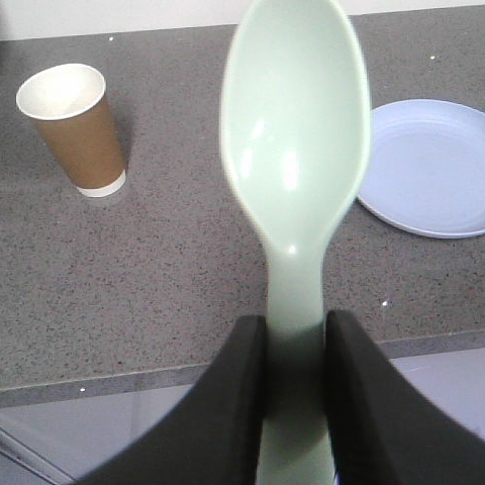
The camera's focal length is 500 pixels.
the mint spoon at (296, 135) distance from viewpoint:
5.4 inches.
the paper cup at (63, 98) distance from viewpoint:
21.5 inches.
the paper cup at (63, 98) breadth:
2.9 inches.
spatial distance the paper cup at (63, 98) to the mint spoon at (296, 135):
19.3 inches.
